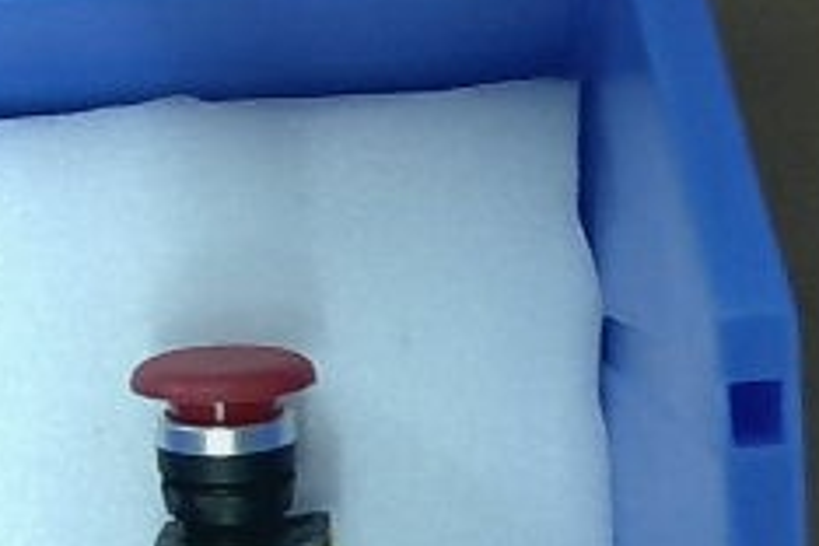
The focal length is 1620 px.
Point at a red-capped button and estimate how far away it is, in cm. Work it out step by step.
Position in the image: (222, 379)
Opposite edges: (131, 385), (309, 385)
Size in the image = 309 − 131 = 178 px
Physical size ≈ 3.7 cm
Depth = focal length × physical size / size in the image = 1620 × 3.7 / 178 = 33.7 cm
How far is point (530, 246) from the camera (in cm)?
34.1
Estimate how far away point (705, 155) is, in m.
0.262
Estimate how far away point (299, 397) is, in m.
0.347
